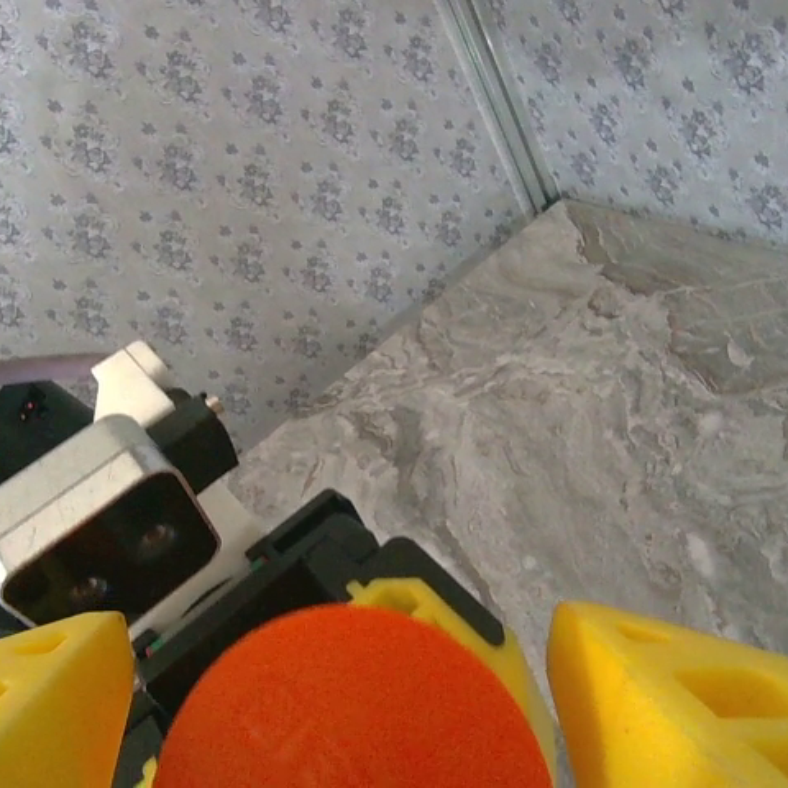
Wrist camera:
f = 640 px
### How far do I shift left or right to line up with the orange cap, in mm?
right 2 mm

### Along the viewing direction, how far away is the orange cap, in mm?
around 80 mm

